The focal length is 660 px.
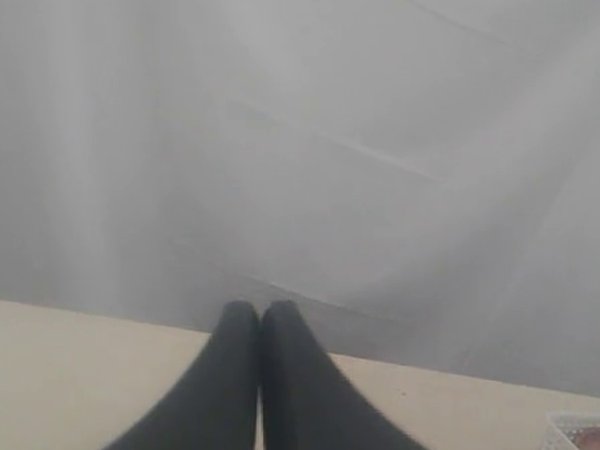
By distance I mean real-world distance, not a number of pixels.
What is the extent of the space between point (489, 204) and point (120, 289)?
0.62 m

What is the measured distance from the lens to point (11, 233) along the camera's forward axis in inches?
38.24

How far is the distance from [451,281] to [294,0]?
1.778 feet

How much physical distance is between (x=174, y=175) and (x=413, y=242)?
414 millimetres

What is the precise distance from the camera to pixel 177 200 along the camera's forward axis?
1002 mm

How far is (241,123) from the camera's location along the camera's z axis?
0.98m

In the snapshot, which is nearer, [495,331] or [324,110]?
[324,110]

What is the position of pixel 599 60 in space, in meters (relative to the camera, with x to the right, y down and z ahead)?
(0.471, -0.260, 1.060)

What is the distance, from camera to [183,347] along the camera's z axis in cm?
72.8

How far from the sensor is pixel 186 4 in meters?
0.91

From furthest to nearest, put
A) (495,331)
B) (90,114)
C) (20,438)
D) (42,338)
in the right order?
(495,331)
(90,114)
(42,338)
(20,438)

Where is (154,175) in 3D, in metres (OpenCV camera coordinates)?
(-0.220, -0.075, 0.981)

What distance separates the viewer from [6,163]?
0.93 m

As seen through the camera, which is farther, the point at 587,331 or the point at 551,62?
the point at 587,331

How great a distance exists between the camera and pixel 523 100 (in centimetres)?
106.4

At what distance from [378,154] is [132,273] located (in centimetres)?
43.2

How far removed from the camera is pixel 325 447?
0.07m
